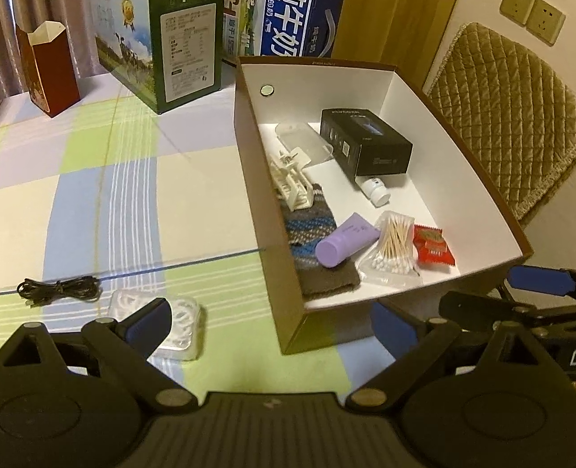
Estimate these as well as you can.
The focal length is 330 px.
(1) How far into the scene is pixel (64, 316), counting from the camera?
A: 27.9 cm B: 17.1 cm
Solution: A
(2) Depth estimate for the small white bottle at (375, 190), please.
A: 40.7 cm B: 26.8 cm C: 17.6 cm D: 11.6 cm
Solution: A
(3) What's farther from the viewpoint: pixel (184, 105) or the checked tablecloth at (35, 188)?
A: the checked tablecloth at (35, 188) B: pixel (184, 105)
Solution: B
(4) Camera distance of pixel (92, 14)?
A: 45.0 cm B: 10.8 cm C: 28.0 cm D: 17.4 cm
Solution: A
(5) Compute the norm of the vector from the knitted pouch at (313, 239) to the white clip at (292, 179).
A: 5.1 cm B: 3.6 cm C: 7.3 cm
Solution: C
